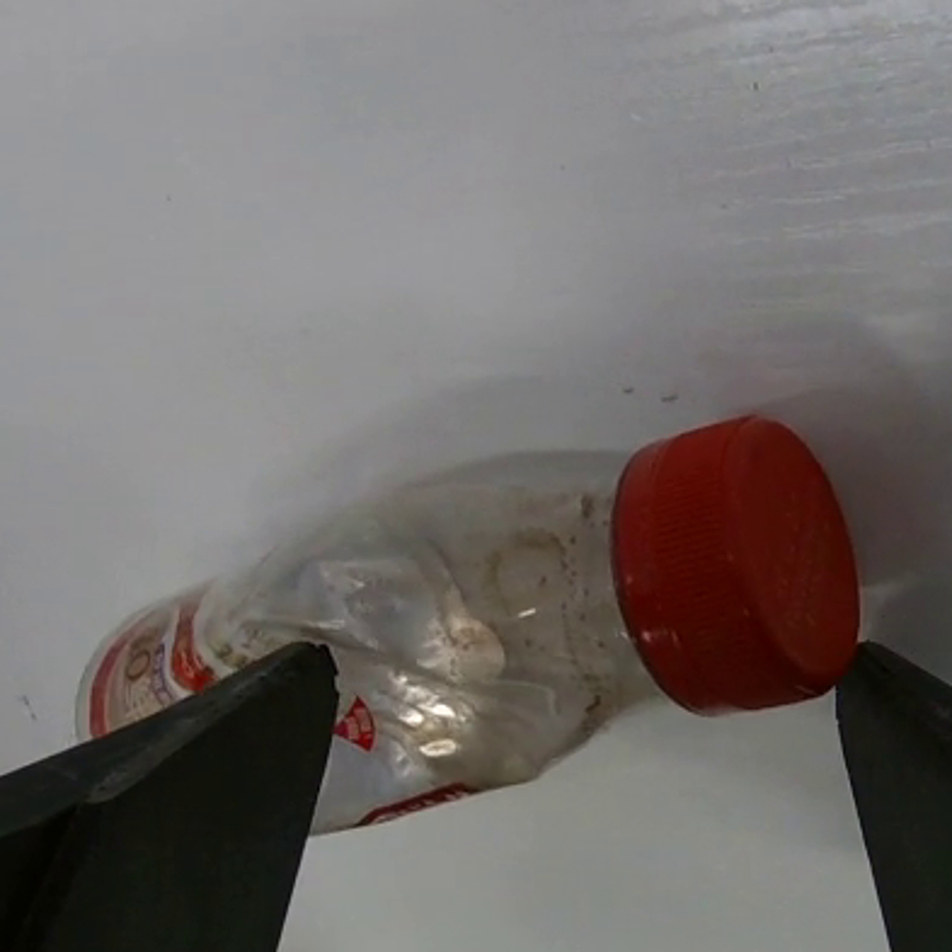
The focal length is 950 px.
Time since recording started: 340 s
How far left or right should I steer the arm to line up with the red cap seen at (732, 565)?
right 0.8 inches
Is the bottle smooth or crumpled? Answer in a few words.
Crumpled and dented.
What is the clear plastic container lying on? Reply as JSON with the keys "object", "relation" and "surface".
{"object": "clear plastic bottle", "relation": "on", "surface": "white surface"}
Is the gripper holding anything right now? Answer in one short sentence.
No, its jaws are open and it isn't gripping anything.
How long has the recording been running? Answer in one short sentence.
The recording has been running for 340 s.
